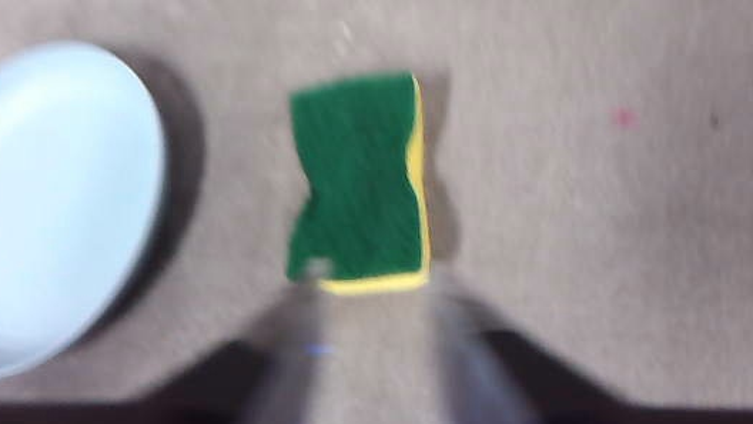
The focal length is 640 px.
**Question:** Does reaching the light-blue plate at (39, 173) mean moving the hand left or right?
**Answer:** Left.

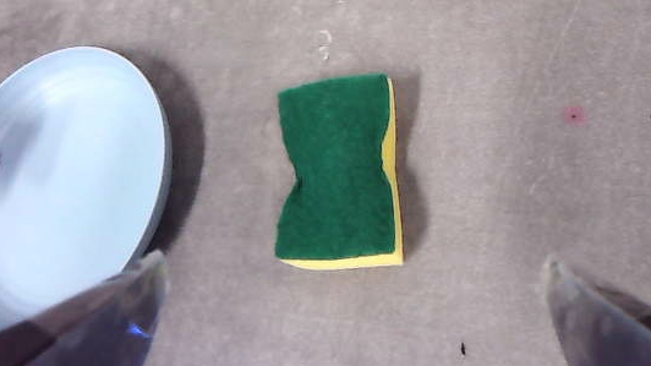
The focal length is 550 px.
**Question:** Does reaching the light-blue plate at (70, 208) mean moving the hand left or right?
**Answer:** Left.

